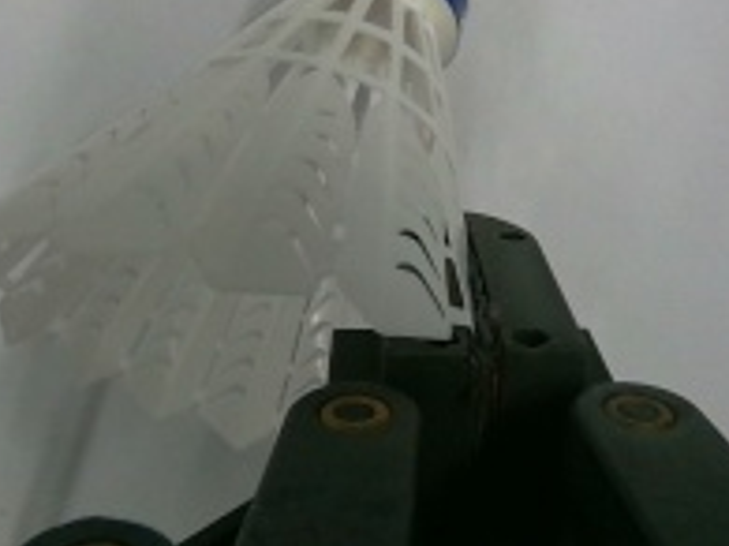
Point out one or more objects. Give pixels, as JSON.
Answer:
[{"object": "white plastic shuttlecock", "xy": [304, 162]}]

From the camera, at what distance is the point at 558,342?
0.09 metres

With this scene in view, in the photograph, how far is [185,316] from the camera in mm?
121

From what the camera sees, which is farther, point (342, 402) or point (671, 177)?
point (671, 177)

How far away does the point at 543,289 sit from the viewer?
0.10m

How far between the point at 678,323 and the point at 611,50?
53mm

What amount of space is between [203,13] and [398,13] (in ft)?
0.21

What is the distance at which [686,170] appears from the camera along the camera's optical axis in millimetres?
150

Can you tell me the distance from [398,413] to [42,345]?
0.10 metres

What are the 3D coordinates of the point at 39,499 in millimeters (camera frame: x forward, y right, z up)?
(156, -62, -43)

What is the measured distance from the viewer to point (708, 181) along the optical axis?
150mm

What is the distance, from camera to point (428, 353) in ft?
0.28

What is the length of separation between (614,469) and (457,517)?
0.02 m

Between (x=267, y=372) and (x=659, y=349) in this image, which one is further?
(x=659, y=349)

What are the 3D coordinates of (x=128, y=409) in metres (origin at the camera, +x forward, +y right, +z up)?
(0.154, -0.044, -0.026)

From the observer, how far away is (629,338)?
153 mm

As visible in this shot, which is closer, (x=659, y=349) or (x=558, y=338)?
(x=558, y=338)

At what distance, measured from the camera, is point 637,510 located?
0.06 metres
